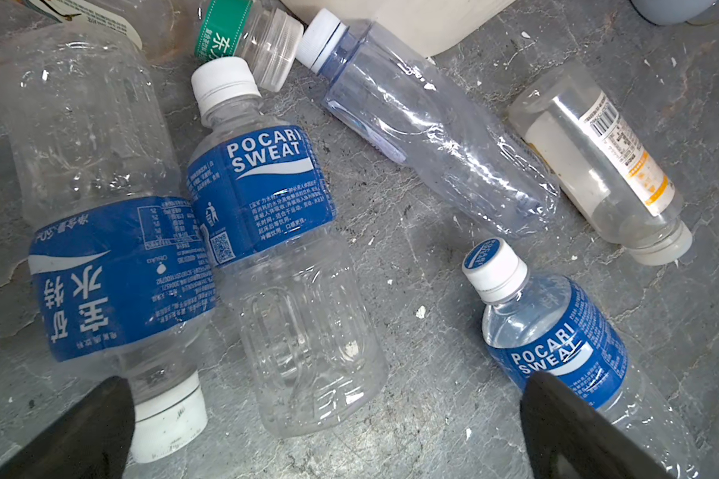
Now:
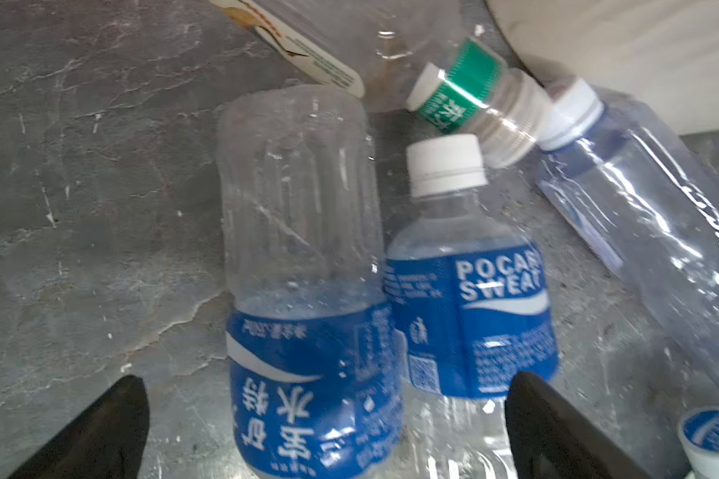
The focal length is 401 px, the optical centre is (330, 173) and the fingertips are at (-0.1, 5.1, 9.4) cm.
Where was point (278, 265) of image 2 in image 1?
[59, 172]
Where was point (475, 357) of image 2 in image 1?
[253, 215]
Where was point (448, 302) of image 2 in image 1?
[225, 179]
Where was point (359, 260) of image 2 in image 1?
[140, 159]
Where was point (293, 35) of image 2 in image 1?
out of view
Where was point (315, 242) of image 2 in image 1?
[93, 146]
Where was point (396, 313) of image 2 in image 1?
[193, 208]
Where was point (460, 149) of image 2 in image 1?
[227, 67]
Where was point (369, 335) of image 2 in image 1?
[156, 215]
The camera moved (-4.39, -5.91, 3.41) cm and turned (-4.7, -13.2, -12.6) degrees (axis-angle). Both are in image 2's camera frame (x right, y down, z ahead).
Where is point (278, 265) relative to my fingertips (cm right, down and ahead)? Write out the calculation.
Same point in image 1: (59, 172)
Lens distortion: small
Without the rotation = (59, 172) rotated by (4.7, 13.2, 12.6) degrees = (184, 98)
Parallax in y = 98 - 265 = -167 px
Pixels from centre = 98 - 173 = -75 px
Depth = (focal length * move down - pixels from centre * move ahead) / parallax = (401 * (-5.91) - (-75) * 3.41) / (-167) = (-2369.91 - (-255.75)) / (-167) = -2114.16 / (-167) = 12.7 cm
Right of the camera ~ -1.6 cm
Down from the camera ~ 2.7 cm
From the fingertips = (right, down, depth) - fingertips = (-1.6, 2.7, 12.7) - (-0.1, 5.1, 9.4) = (-1.5, -2.4, 3.3) cm
Between the fingers? no
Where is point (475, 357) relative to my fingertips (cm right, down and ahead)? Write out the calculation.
Same point in image 1: (253, 215)
Lens distortion: small
Without the rotation = (253, 215) rotated by (4.7, 13.2, 12.6) degrees = (342, 174)
Parallax in y = 174 - 357 = -183 px
Pixels from centre = 174 - 173 = 1 px
Depth = (focal length * move down - pixels from centre * move ahead) / parallax = (401 * (-5.91) - 1 * 3.41) / (-183) = (-2369.91 - 3.41) / (-183) = -2373.32 / (-183) = 13.0 cm
Right of the camera ~ 4.7 cm
Down from the camera ~ 5.6 cm
From the fingertips = (right, down, depth) - fingertips = (4.7, 5.6, 13.0) - (-0.1, 5.1, 9.4) = (4.8, 0.5, 3.6) cm
Between the fingers? no
